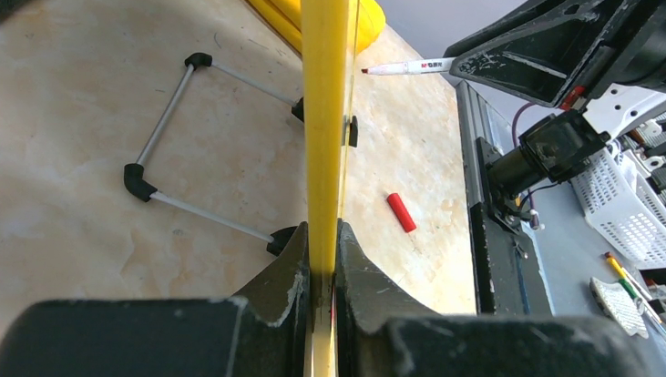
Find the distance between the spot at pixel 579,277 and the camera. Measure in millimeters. 660 mm
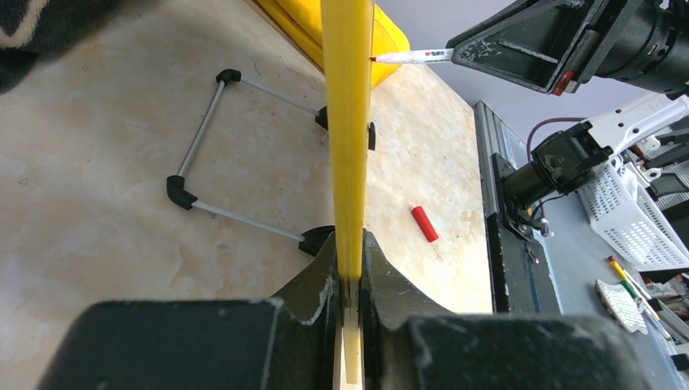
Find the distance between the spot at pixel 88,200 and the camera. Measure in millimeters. 198 mm
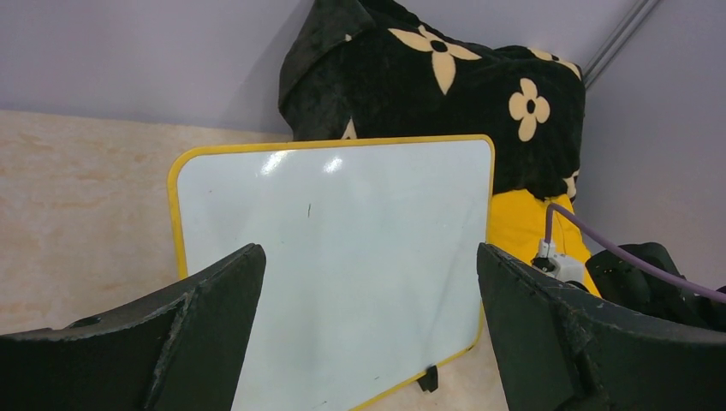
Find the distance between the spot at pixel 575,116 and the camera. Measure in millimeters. 708 mm
